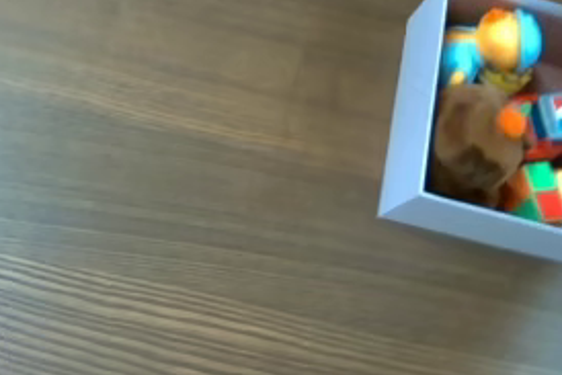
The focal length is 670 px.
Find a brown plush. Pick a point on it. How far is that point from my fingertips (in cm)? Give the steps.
Where the fingertips would meet: at (303, 345), depth: about 9.5 cm
Brown plush: at (474, 150), depth: about 47.4 cm
Ahead = object depth - fingertip depth = 47.4 - 9.5 = 37.9 cm
Right of the fingertips: about 11.8 cm
Down from the fingertips: about -0.5 cm
Distance = sqrt(ahead^2 + right^2 + down^2) = sqrt(37.9^2 + 11.8^2 + (-0.5)^2) = 39.7 cm
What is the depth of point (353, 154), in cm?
56.4
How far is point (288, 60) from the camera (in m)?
0.579
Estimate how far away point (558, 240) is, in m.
0.509
